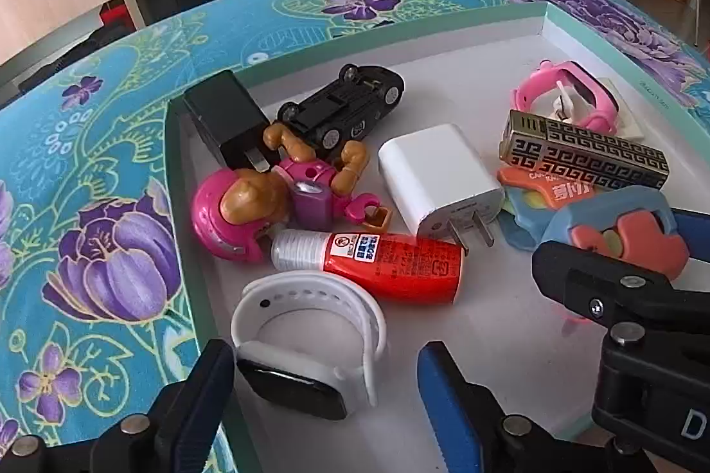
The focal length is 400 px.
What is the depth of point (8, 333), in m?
0.169
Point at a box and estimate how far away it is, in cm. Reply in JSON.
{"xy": [534, 142], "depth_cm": 14.0}
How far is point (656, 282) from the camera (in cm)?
6.8
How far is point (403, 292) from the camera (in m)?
0.142
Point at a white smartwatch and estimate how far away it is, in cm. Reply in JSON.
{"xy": [295, 380], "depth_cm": 11.4}
